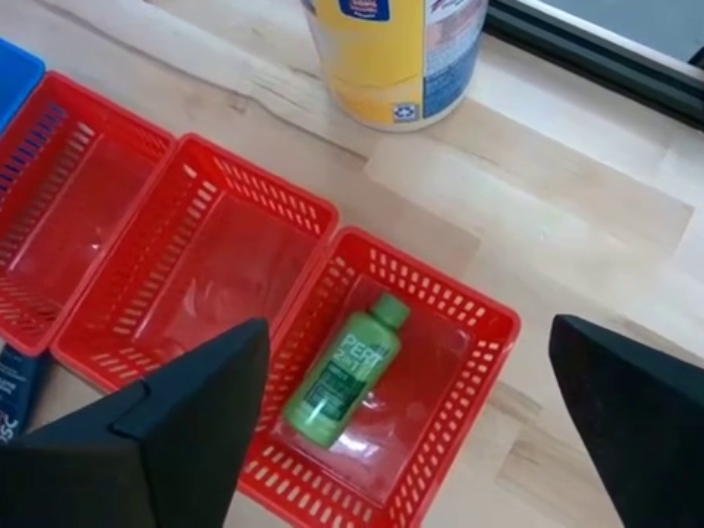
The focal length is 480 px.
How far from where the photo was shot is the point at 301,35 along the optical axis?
0.366m

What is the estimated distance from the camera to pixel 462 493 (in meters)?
0.292

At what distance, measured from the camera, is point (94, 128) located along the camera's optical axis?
35.3 cm

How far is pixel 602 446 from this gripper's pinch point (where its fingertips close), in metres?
0.041

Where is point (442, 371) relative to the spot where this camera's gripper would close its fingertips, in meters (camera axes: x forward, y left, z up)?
(0.196, -0.042, -0.051)

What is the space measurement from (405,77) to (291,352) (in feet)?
0.564

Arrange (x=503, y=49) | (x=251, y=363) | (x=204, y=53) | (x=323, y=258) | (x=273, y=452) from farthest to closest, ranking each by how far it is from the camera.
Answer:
(x=204, y=53), (x=503, y=49), (x=273, y=452), (x=323, y=258), (x=251, y=363)

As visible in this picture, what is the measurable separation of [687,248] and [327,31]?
0.264m

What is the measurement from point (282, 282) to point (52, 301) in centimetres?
16.5

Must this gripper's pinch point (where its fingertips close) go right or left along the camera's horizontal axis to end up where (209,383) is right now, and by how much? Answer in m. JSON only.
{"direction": "left", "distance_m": 0.039}

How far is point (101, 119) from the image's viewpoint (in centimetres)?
33.2

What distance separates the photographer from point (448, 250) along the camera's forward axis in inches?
12.66

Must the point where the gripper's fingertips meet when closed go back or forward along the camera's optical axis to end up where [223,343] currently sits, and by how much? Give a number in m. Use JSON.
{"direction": "back", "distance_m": 0.017}

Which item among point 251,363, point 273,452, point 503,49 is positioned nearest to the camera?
point 251,363

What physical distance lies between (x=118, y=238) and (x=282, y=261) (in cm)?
10.1

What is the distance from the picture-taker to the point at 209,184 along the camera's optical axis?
33.1cm

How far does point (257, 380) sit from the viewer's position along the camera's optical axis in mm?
98

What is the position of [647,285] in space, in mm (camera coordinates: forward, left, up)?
(301, -193, -14)

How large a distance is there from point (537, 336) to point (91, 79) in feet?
1.258

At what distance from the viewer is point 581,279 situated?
30.7 centimetres

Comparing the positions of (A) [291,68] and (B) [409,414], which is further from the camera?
(A) [291,68]

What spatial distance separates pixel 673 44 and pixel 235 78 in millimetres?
312

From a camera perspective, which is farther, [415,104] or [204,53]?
[204,53]

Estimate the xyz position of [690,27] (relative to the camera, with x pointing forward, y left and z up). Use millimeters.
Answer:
(316, -235, 164)

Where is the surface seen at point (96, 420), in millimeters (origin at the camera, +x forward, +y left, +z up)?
(64, 33, -20)

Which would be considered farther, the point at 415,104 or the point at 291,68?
the point at 291,68

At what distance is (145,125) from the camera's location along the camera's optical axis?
0.298 m
